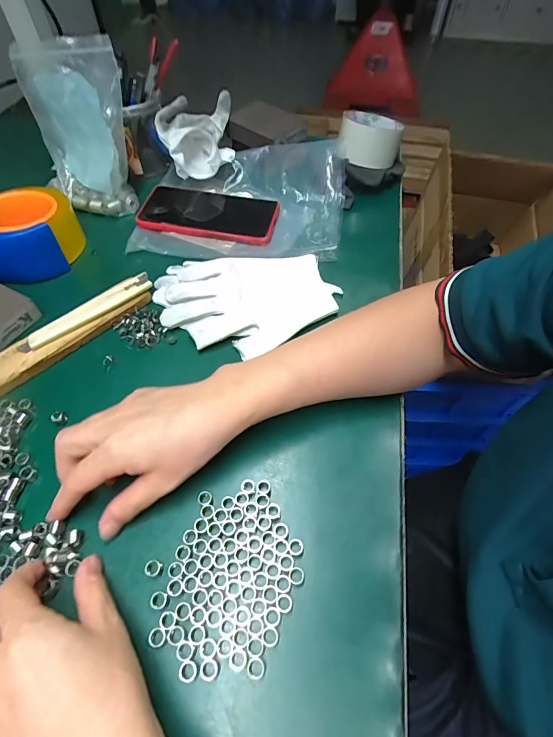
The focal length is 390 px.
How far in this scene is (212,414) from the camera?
0.271m

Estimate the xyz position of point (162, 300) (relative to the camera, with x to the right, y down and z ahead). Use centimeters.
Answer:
(-11.9, -7.1, 40.3)

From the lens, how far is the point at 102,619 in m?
0.220

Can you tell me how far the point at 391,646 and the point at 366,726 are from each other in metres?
0.042

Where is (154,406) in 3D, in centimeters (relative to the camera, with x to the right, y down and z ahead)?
(-8.7, 2.7, 27.6)

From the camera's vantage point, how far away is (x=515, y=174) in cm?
66.5

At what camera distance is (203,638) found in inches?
9.36

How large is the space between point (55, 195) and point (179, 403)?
1.087 ft

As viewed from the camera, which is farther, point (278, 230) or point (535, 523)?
point (278, 230)

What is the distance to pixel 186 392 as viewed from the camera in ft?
0.929

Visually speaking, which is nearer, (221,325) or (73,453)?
(73,453)

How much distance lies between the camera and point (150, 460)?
0.844 feet

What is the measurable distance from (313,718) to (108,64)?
597 mm

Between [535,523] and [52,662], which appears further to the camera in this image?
[535,523]

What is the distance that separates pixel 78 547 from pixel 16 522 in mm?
50

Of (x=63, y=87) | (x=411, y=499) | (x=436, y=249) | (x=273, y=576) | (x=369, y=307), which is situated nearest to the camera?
(x=273, y=576)

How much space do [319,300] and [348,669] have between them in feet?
0.981

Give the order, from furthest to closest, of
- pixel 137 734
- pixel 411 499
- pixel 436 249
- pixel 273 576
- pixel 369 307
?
1. pixel 436 249
2. pixel 411 499
3. pixel 369 307
4. pixel 273 576
5. pixel 137 734

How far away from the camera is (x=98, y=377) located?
0.359 meters

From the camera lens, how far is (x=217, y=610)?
246mm

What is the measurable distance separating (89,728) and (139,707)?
22mm

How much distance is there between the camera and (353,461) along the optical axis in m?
0.312

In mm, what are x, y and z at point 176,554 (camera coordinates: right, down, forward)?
(-68, 127, 264)
